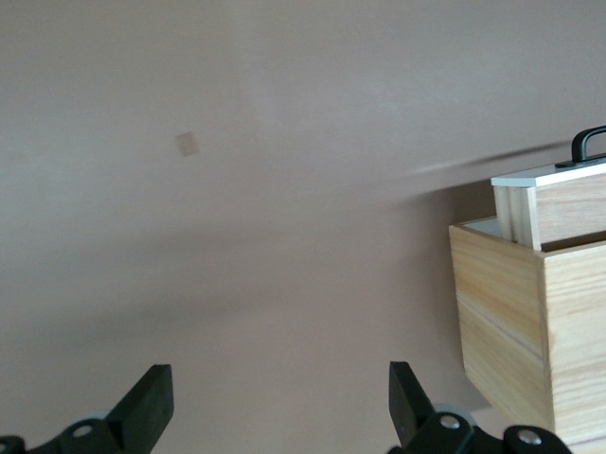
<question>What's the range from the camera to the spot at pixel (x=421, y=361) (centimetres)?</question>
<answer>59.3 centimetres</answer>
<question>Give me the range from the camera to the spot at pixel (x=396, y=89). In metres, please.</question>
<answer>0.512 metres</answer>
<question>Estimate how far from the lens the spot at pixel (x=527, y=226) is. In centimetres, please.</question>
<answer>38.8 centimetres</answer>
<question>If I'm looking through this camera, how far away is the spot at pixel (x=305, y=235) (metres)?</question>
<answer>0.542 metres</answer>
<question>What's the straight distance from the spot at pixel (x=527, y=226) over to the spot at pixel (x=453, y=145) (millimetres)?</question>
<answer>191 millimetres</answer>
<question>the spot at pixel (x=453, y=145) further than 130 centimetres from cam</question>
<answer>no</answer>
